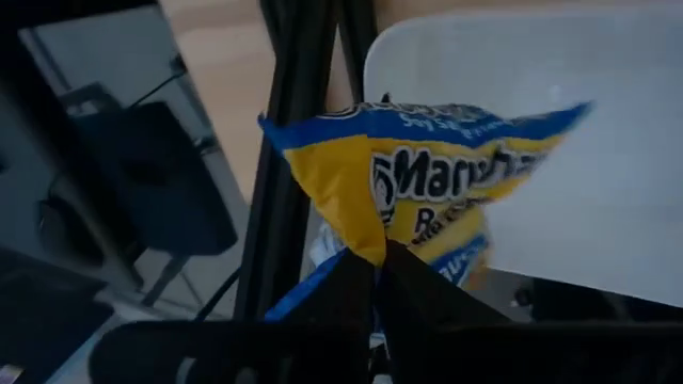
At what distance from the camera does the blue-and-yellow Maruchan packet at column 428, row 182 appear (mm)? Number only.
104
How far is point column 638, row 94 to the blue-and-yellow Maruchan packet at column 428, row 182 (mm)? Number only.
135
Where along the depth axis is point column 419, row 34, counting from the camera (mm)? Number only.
152
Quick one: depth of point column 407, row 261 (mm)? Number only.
86
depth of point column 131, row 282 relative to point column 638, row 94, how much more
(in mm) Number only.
346
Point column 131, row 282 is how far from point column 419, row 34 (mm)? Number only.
535
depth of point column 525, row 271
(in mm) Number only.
197
